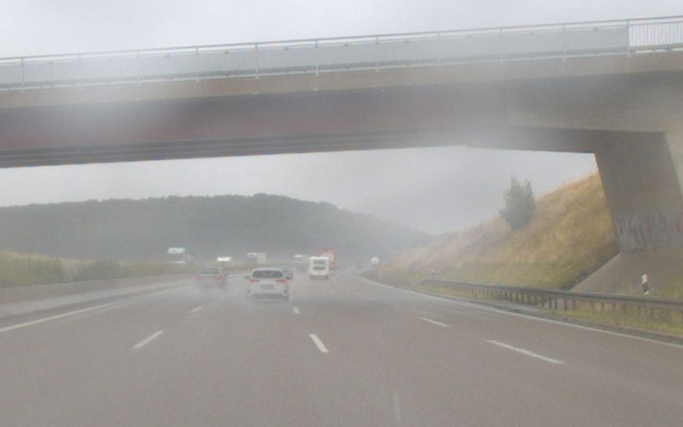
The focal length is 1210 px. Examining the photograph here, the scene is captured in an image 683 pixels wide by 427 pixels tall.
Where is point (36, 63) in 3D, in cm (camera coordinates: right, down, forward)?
(-1160, -544, 4578)

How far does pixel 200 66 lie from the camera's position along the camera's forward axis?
45.5 m

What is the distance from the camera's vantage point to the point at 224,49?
45428 mm

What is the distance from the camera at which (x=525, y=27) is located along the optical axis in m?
44.6

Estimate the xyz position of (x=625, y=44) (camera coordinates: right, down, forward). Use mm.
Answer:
(10156, -5745, 44260)

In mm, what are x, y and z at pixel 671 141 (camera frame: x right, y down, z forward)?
(12062, -2493, 45237)

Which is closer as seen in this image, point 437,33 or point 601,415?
point 601,415

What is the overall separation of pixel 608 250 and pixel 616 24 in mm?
15617

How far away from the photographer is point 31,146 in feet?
155

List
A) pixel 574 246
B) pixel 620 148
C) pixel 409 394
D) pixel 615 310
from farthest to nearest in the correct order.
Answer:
pixel 574 246
pixel 620 148
pixel 615 310
pixel 409 394

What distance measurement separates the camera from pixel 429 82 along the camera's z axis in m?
44.7

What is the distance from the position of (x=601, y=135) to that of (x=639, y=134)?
154 centimetres

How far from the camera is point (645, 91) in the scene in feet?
149

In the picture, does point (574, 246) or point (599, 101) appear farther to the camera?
point (574, 246)

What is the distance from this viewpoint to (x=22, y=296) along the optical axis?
3601cm

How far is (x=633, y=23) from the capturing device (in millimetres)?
44199

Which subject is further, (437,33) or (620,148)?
(620,148)

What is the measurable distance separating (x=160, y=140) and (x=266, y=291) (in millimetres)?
7248

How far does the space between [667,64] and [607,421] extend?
33685mm

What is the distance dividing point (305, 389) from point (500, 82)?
105ft

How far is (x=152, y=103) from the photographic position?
46656mm

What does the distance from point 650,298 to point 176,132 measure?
1974 cm

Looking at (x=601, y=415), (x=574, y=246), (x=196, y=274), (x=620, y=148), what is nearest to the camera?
(x=601, y=415)
